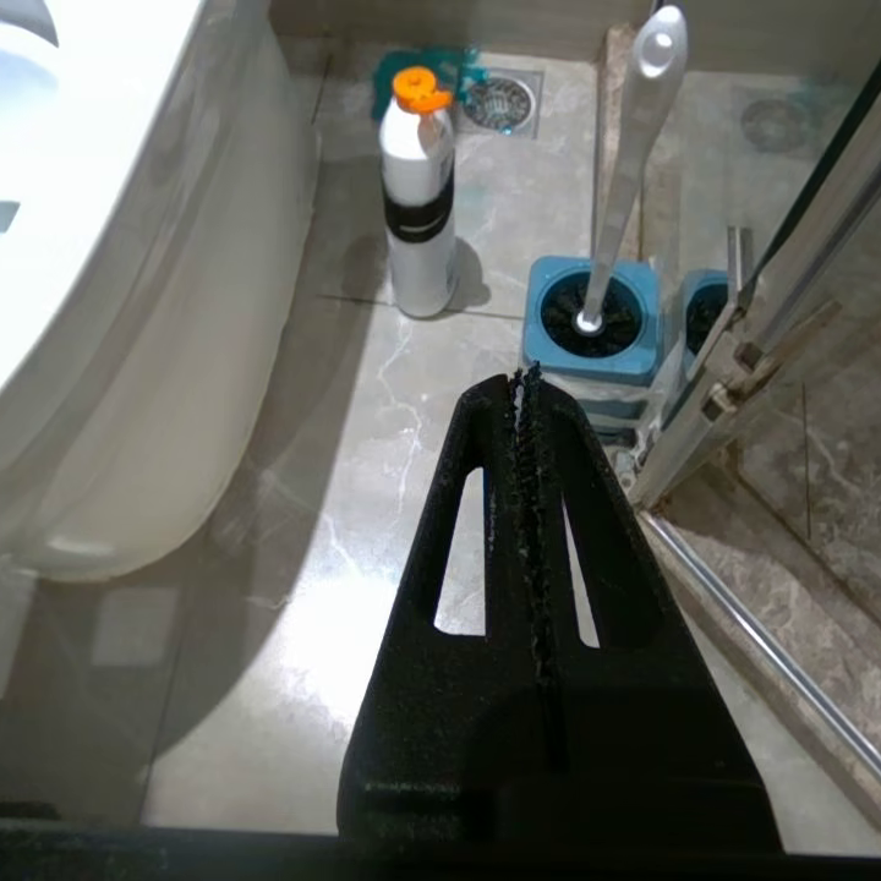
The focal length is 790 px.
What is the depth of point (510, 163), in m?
0.87
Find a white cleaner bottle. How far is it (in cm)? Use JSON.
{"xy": [414, 130], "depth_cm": 60.1}
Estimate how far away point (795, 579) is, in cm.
64.4
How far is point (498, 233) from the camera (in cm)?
83.9
